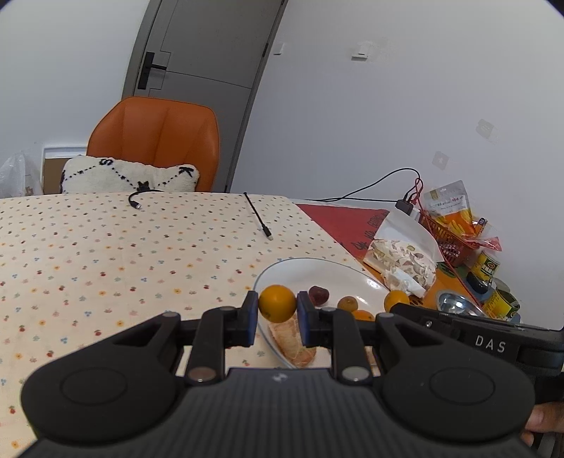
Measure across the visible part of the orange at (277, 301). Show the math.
Real size ≈ 2.2 cm
Edges: (277, 284), (277, 322)
Size in pixels = 322 - 284 = 38 px
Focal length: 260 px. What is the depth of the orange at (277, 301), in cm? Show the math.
Distance = focal length × real size / size in pixels = 260 × 2.2 / 38 = 15.1 cm
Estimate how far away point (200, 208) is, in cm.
47.6
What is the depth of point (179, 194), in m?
0.503
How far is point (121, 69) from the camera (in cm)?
109.5
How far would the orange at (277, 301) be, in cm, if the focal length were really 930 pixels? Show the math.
Distance = focal length × real size / size in pixels = 930 × 2.2 / 38 = 53.8 cm
